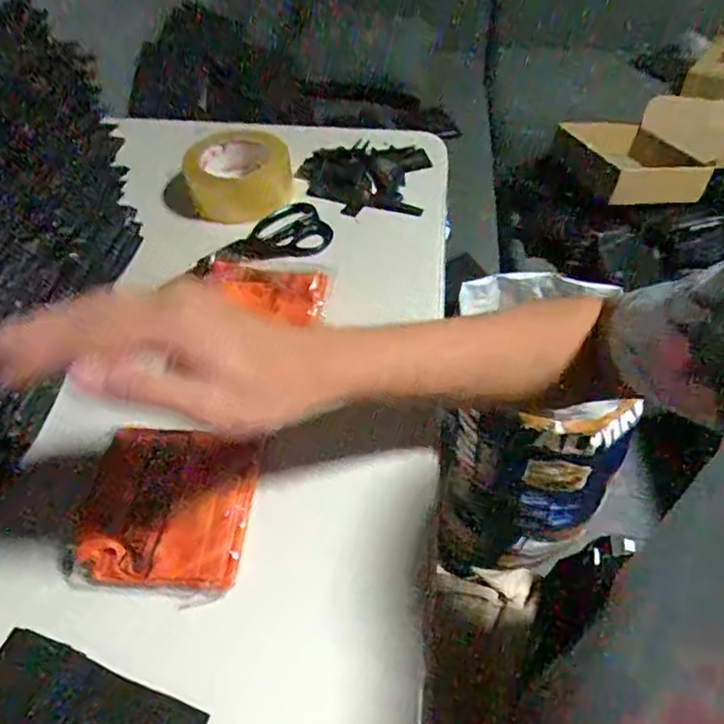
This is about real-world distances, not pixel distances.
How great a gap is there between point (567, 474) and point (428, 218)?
1.435 feet

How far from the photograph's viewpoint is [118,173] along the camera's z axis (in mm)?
570

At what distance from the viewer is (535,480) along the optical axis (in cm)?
86.6

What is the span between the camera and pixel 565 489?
87.7cm

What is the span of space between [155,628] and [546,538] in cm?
77.4

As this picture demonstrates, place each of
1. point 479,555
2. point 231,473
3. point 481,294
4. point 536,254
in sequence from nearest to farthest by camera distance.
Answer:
1. point 231,473
2. point 481,294
3. point 479,555
4. point 536,254

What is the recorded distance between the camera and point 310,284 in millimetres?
528

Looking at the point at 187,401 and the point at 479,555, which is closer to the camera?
the point at 187,401

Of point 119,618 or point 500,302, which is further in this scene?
point 500,302

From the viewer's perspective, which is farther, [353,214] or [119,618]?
[353,214]

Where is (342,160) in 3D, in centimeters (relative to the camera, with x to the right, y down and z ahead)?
(-2.3, -23.9, 68.3)

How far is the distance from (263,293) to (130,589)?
0.891 feet

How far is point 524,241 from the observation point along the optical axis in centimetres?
120.9

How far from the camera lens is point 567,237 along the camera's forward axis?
1205 mm

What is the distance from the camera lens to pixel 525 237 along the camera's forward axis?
1.194m

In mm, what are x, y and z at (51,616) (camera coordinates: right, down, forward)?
(-208, 170, 385)

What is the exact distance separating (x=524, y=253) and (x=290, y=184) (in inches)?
28.69

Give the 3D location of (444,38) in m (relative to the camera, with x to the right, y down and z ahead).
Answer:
(0.085, -0.337, 0.599)

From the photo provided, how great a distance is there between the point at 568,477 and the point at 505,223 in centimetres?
52.8

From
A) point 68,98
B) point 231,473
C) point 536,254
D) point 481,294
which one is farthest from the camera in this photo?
point 536,254

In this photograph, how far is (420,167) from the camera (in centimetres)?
71.4

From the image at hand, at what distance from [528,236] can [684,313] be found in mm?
915

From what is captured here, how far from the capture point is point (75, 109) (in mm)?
508
